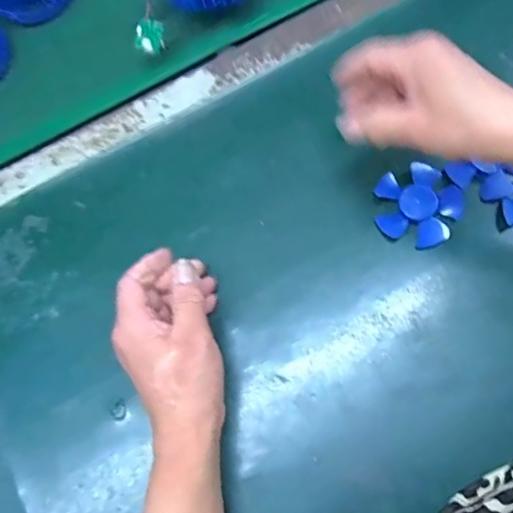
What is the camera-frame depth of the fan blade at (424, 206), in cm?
44.0
